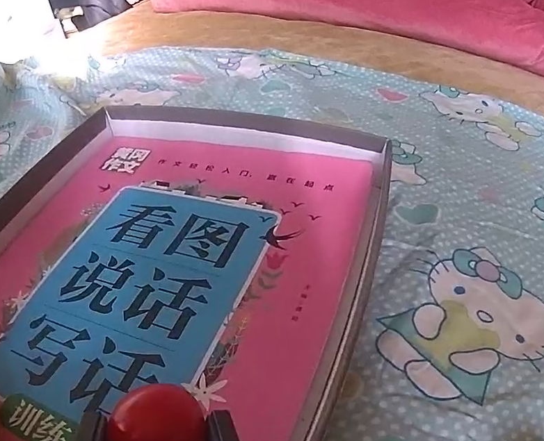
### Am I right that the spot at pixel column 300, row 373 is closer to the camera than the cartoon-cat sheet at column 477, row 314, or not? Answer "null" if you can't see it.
yes

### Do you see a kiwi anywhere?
no

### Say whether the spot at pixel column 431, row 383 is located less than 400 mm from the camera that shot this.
yes

